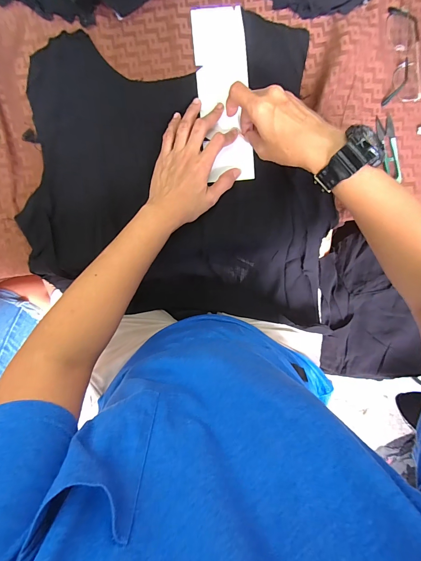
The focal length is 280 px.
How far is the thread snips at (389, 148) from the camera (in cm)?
40.8
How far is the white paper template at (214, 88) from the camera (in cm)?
39.4
